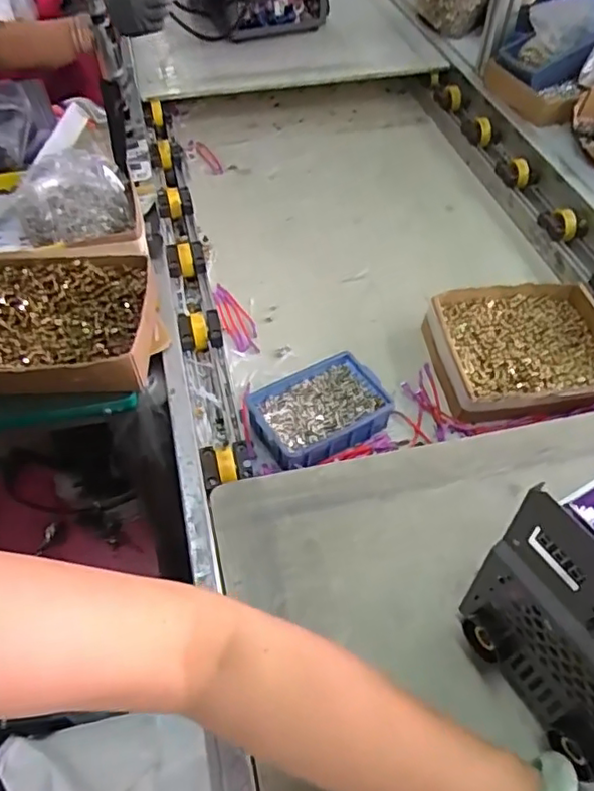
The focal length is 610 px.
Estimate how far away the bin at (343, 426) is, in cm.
70.4
